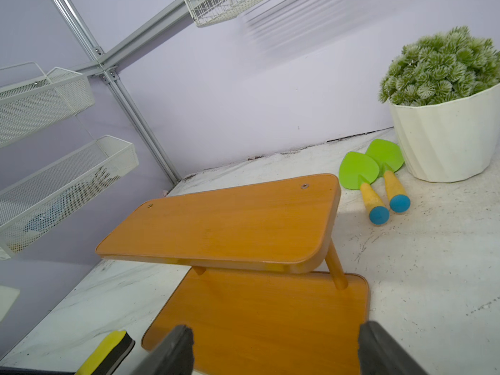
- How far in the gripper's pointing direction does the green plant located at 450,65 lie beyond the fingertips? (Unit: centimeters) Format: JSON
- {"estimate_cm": 26.1}
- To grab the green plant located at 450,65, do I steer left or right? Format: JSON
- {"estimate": "right"}
